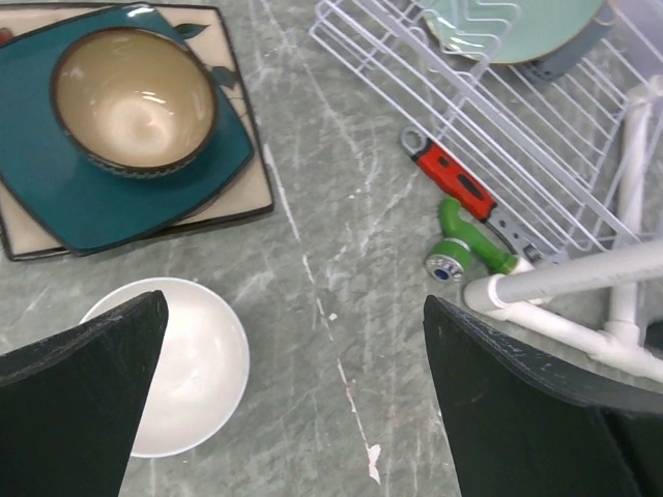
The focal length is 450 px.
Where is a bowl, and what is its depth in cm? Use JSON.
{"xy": [134, 88], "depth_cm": 34.7}
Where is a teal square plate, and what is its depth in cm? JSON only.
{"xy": [101, 209], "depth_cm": 33.7}
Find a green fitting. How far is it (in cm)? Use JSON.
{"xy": [460, 230], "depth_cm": 46.2}
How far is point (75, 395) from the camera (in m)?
0.092
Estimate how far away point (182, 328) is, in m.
0.333
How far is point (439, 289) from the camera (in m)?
0.459
